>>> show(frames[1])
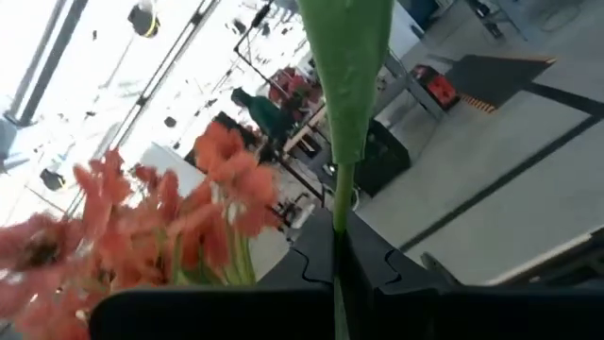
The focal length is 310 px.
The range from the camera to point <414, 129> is 3.08 m.
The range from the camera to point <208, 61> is 3.34 m.
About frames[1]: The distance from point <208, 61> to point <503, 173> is 2.99 m.
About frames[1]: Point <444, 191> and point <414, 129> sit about 1.21 m from each other.
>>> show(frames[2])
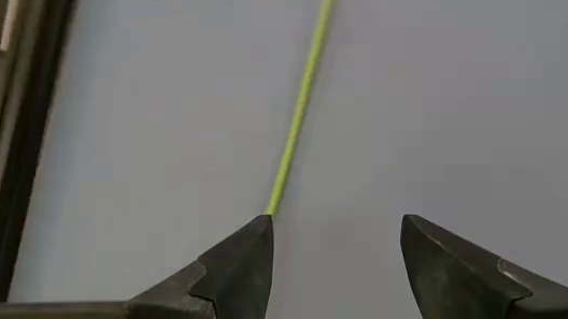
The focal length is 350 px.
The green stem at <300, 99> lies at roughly 0.18 m from the camera.
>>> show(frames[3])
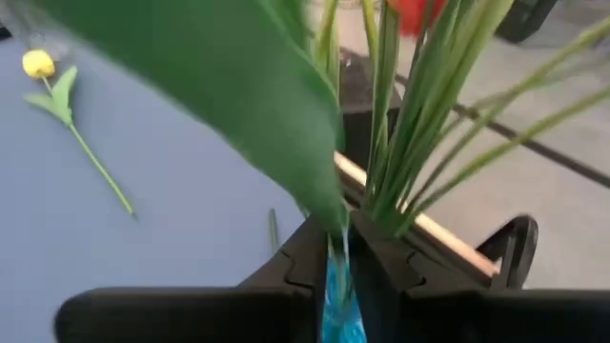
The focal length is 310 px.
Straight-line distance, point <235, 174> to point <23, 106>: 0.30 m.
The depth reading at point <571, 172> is 1.46 m.
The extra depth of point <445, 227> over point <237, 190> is 0.94 m.
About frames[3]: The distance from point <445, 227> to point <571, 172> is 0.75 m.
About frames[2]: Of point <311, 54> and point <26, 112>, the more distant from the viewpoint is point <26, 112>.
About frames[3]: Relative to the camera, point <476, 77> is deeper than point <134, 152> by 1.53 m.
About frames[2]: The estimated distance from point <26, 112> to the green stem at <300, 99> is 0.17 m.
